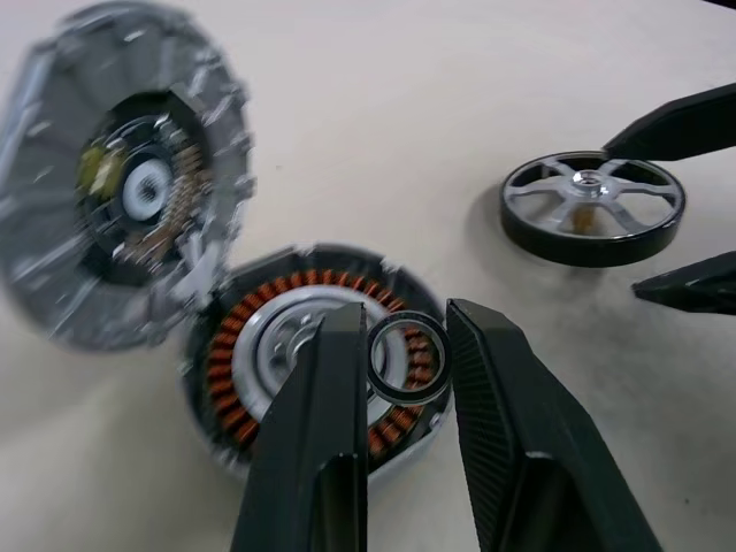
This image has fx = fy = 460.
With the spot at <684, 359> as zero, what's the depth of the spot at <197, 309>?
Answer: around -0.032 m
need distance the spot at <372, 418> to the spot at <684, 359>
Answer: around 0.138 m
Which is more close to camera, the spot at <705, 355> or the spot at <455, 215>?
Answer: the spot at <705, 355>
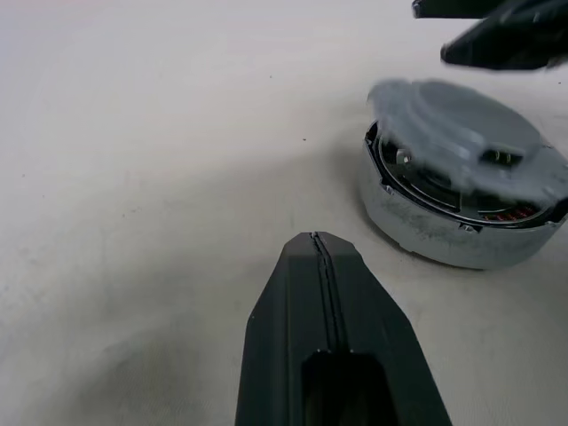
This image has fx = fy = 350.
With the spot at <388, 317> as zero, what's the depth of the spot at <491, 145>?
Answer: around 0.067 m
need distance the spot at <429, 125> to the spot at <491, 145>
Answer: around 0.023 m
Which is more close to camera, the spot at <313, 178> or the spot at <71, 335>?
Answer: the spot at <71, 335>
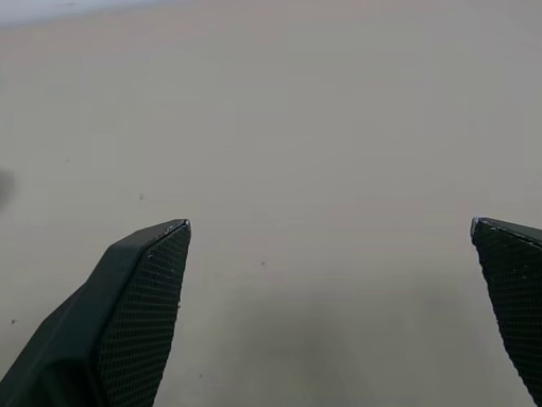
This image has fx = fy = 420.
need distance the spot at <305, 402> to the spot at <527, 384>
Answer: around 0.064 m
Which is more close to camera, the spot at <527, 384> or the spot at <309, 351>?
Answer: the spot at <527, 384>
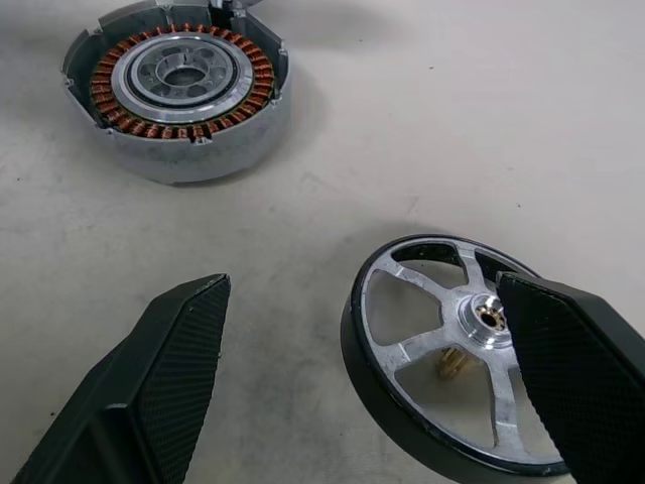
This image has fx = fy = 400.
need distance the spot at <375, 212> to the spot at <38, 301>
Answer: around 0.127 m
